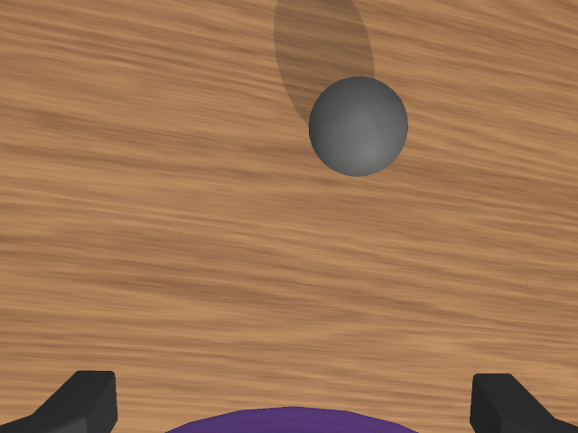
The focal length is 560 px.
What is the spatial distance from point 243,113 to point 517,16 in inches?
5.61

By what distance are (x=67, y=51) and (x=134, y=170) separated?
0.182 feet

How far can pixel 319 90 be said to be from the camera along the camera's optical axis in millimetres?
257

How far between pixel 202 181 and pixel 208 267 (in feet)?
0.132

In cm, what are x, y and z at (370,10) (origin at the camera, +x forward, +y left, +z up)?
(25.5, -3.7, 9.4)

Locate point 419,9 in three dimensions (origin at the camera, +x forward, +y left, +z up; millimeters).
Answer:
(259, -61, 97)

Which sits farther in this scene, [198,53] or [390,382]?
[390,382]

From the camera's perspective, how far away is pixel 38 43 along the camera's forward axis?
0.752 ft

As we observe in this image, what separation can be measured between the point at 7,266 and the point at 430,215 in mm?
197

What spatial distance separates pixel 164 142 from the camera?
247mm

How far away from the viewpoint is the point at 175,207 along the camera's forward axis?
0.253 m

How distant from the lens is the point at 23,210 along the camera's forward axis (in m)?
0.240

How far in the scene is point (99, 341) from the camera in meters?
0.257

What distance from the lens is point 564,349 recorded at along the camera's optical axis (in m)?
0.312

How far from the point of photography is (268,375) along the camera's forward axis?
0.278 m

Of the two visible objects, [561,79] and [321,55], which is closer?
[321,55]

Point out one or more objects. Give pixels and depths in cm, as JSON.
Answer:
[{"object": "ball", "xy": [358, 126], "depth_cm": 22.0}]
